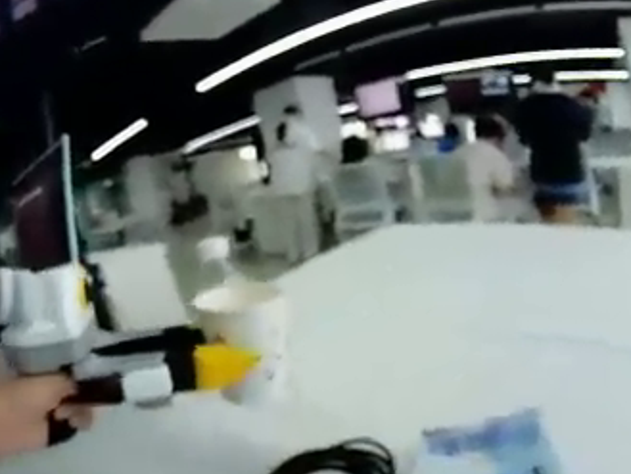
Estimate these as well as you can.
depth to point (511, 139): 2.49 m
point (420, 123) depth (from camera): 3.61 m
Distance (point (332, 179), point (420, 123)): 1.09 m
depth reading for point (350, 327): 0.57 m
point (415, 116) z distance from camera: 3.59 m
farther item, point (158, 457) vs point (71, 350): Point (158, 457)
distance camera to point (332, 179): 3.25 m
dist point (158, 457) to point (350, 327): 0.32 m
